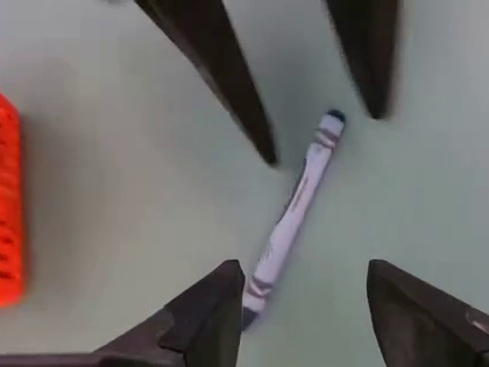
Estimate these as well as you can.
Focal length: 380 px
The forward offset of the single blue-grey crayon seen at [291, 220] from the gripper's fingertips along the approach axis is 40 mm.
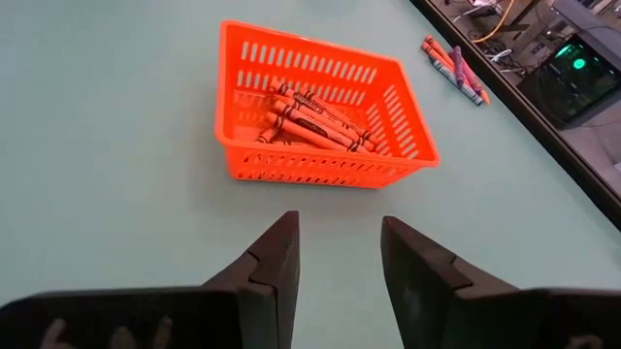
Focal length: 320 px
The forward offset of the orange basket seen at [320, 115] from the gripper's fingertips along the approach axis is 161 mm.
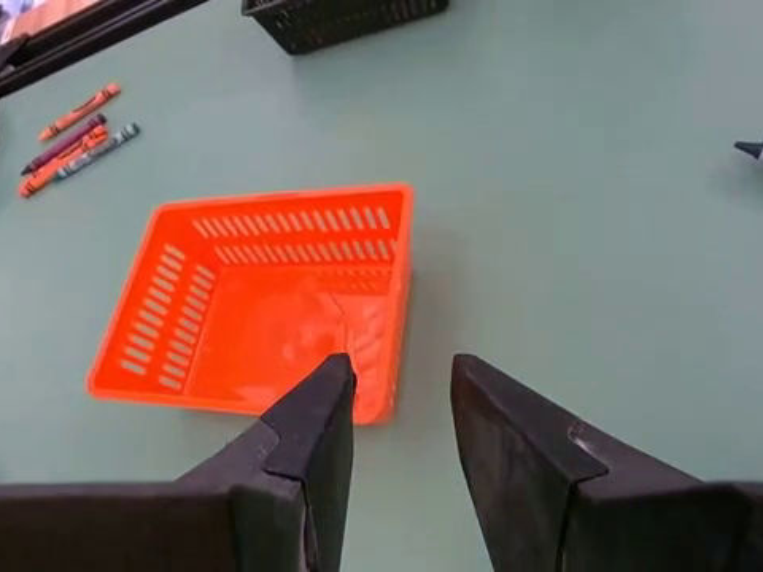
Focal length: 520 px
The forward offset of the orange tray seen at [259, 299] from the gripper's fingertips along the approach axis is 191 mm.
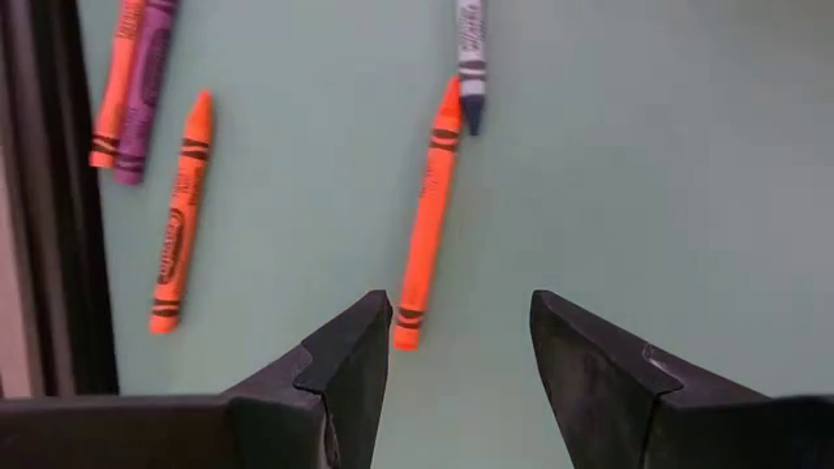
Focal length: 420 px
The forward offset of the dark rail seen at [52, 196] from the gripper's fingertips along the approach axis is 46 mm.
